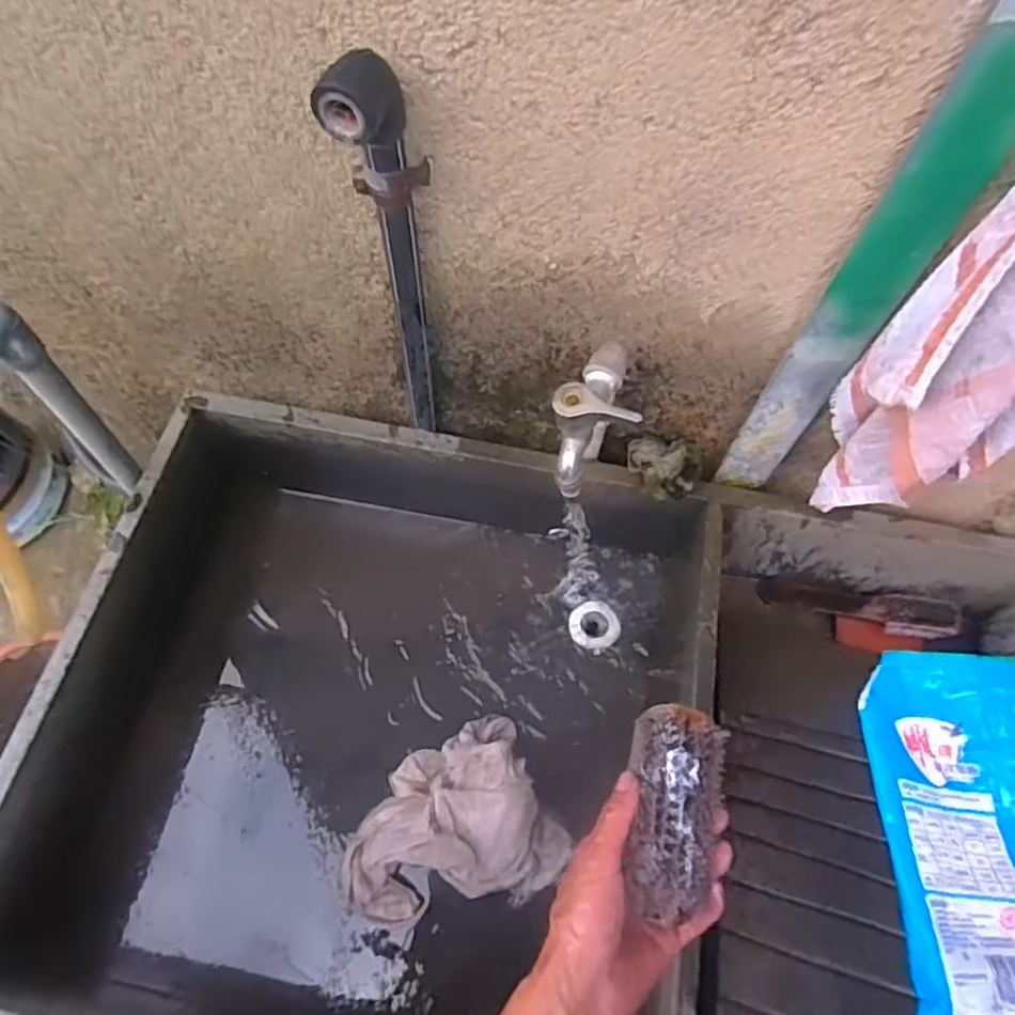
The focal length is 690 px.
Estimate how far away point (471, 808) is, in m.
0.628
